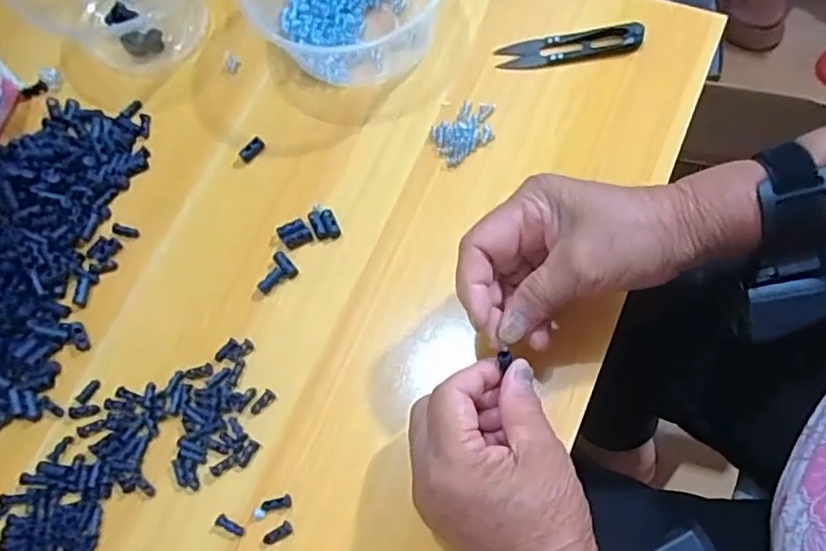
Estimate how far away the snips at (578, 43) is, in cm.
42.3
